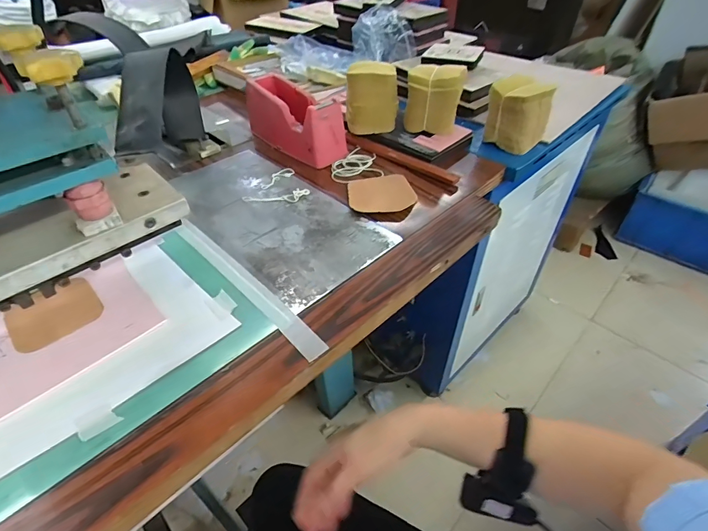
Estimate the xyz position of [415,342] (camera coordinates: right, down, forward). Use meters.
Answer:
(0.161, 0.201, 1.040)

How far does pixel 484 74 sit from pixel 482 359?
0.936 m

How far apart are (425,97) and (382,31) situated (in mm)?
313

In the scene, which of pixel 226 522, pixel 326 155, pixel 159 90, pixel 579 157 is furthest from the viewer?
pixel 579 157

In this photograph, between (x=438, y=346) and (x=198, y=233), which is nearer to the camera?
(x=198, y=233)

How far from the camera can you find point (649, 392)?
4.122 ft

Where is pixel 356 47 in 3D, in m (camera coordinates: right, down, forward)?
(0.006, -0.515, 0.936)

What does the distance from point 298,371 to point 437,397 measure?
0.889 meters

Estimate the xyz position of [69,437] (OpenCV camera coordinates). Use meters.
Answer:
(-0.233, 0.141, 0.325)

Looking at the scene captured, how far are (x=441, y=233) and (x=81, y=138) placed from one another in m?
0.389

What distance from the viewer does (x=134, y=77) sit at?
518 mm

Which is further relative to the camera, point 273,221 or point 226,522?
point 226,522

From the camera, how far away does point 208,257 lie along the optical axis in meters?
0.477

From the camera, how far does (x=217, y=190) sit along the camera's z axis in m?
0.600

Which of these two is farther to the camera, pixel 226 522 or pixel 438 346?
pixel 438 346

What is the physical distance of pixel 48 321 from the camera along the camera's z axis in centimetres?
41.0

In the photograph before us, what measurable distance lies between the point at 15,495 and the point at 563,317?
1.565 metres

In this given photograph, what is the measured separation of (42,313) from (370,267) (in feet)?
1.166

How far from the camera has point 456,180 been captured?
58.6 cm

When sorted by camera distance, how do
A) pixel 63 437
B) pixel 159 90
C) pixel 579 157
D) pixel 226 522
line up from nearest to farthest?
pixel 63 437 → pixel 159 90 → pixel 226 522 → pixel 579 157

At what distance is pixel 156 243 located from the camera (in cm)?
49.6

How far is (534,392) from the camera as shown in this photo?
1.402m

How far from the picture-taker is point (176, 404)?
34.4 centimetres
